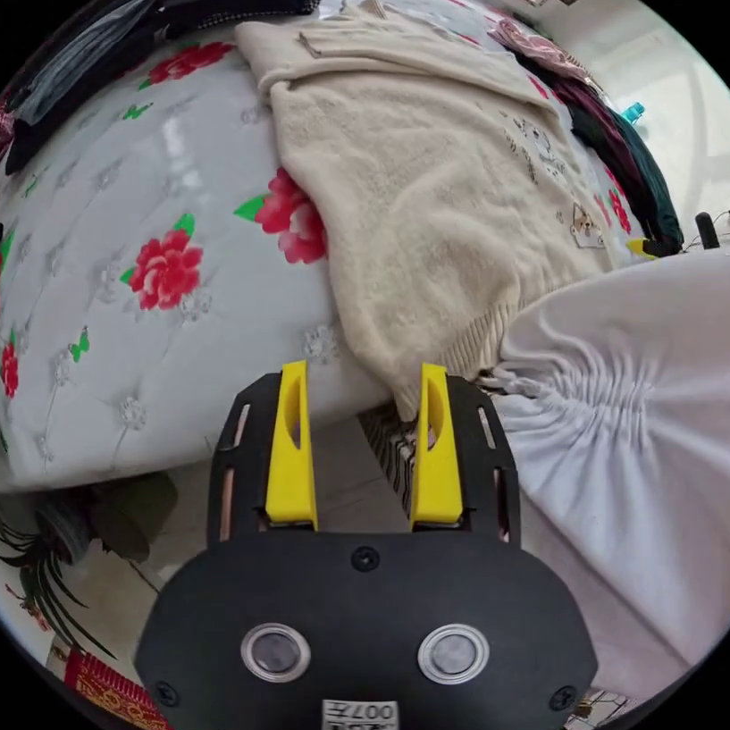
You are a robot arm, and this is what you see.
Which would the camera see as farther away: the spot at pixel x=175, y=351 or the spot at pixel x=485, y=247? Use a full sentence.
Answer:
In terms of distance to the camera, between the spot at pixel x=175, y=351 and the spot at pixel x=485, y=247 the larger belongs to the spot at pixel x=485, y=247.
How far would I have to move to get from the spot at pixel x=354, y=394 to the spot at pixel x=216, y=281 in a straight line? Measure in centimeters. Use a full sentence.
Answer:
The distance of the spot at pixel x=354, y=394 from the spot at pixel x=216, y=281 is about 16.6 cm.
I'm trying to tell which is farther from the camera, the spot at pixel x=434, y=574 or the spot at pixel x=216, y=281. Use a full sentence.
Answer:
Of the spot at pixel x=434, y=574 and the spot at pixel x=216, y=281, the more remote from the camera is the spot at pixel x=216, y=281.
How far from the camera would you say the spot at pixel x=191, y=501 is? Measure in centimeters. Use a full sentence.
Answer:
The range from the camera to the spot at pixel x=191, y=501 is 87.7 cm.
